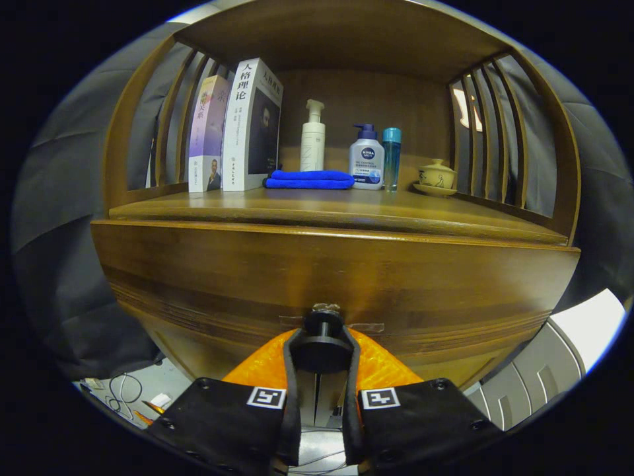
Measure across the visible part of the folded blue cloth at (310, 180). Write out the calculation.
Physical size ≈ 13.1 cm
Edge pixels: (265, 180), (354, 180)
Size in pixels = 354 - 265 = 89 px
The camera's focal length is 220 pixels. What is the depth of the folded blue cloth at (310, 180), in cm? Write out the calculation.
Distance from the camera = focal length * physical size / size in pixels = 220 * 13.1 / 89 = 32.4 cm
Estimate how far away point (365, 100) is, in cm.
38.1
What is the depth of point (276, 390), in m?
0.06
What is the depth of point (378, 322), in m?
0.14
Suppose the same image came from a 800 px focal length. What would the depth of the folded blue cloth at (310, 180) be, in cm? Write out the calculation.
Distance from the camera = focal length * physical size / size in pixels = 800 * 13.1 / 89 = 117.8 cm
